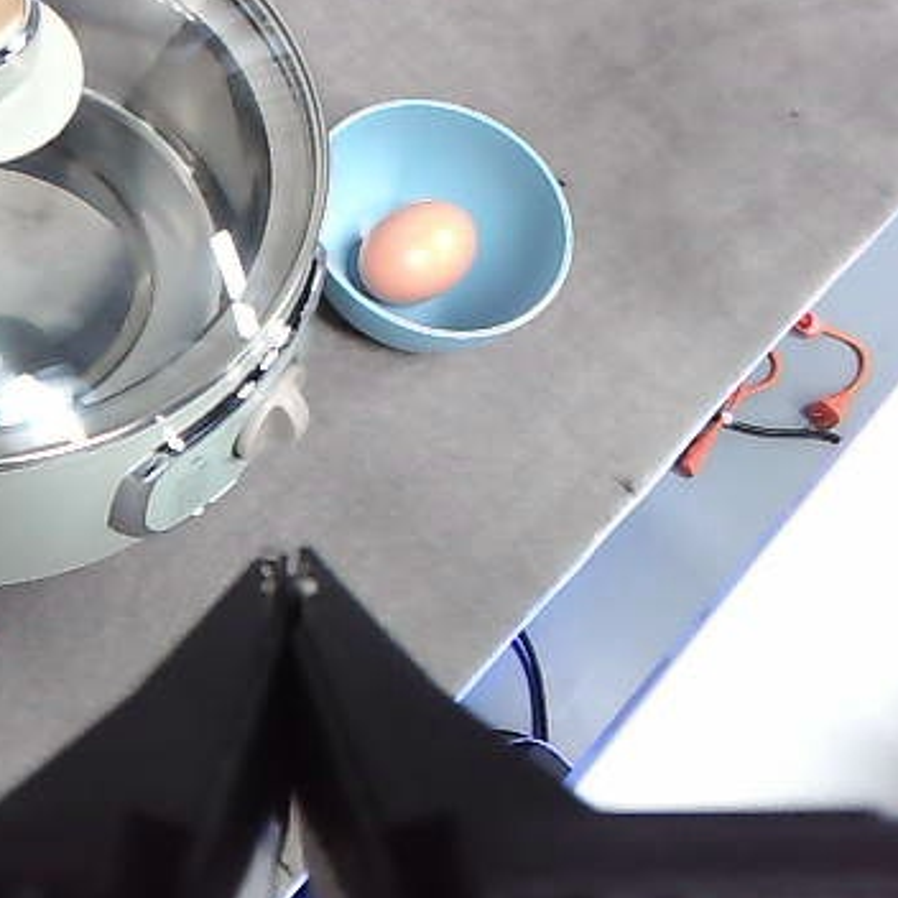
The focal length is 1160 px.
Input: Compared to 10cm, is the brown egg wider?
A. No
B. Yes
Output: A
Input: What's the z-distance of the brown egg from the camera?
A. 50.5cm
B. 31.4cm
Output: A
